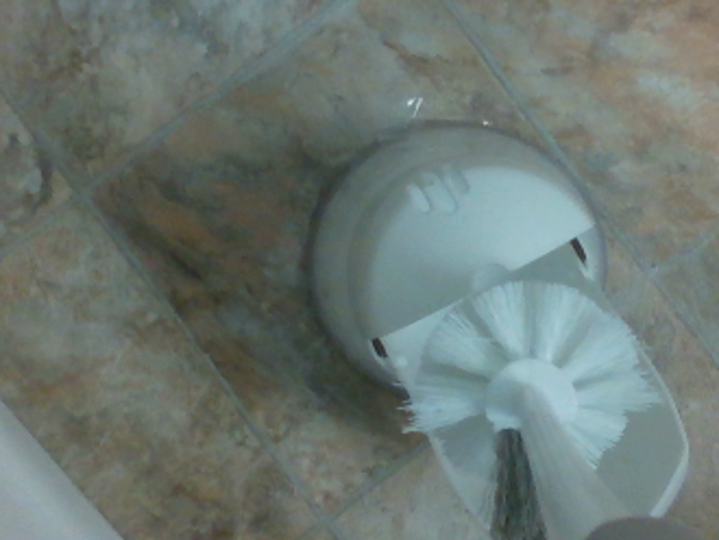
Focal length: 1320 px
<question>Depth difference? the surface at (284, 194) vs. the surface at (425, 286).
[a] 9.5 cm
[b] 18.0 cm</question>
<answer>[b] 18.0 cm</answer>
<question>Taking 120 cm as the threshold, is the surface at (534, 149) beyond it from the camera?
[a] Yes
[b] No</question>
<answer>[b] No</answer>
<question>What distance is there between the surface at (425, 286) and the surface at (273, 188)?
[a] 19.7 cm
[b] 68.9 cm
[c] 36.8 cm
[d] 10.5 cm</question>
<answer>[a] 19.7 cm</answer>
